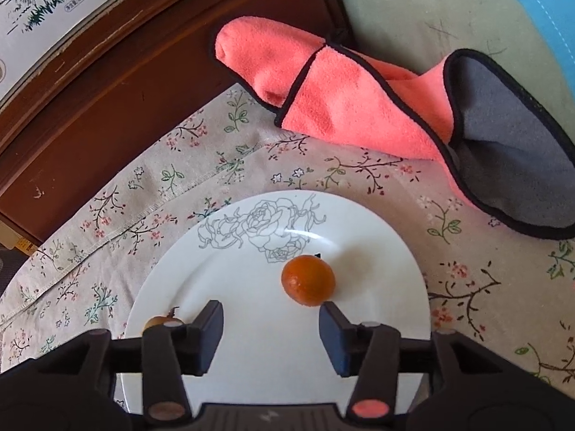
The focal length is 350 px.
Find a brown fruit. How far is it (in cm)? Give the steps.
Position in the image: (307, 279)
Opposite edges: (287, 294), (330, 266)
Apparent size = √((330 - 287)² + (294 - 266)²) = 51 px
True size ≈ 2.9 cm
Distance = focal length × true size / apparent size = 350 × 2.9 / 51 = 19.9 cm
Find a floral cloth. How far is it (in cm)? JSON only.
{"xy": [558, 308], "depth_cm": 13.6}
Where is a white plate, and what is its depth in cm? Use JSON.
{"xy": [271, 356], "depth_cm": 19.5}
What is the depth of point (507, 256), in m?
0.167
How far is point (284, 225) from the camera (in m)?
0.243
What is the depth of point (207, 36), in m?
0.285
